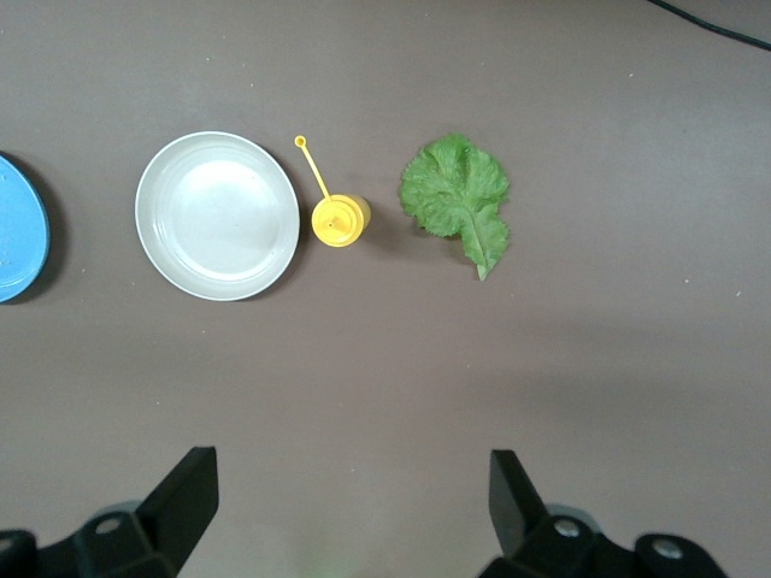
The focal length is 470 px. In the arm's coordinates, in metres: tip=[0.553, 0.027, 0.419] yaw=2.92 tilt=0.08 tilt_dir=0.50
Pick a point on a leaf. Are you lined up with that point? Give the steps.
Leaf: at (453, 192)
Going straight down, the gripper lands at: (395, 282)
Gap right in the picture ≈ 0.070 m
Gap up in the picture ≈ 0.109 m
Picture right, in the arm's axes = (cos(yaw), sin(yaw)) = (cos(2.92), sin(2.92)) = (-0.976, 0.220)
Picture up, in the arm's axes = (-sin(yaw), cos(yaw)) = (-0.220, -0.976)
Move = gap right · picture right + gap up · picture up = 0.070 · (-0.976, 0.220) + 0.109 · (-0.220, -0.976) = (-0.092, -0.091) m
Target = tip + move = (0.553, 0.027) + (-0.092, -0.091) = (0.461, -0.064) m
Distance to move = √((-0.092)² + (-0.091)²) = 0.129 m
Lined up (within 0.02 m)? 0.129 ≥ 0.02, so no
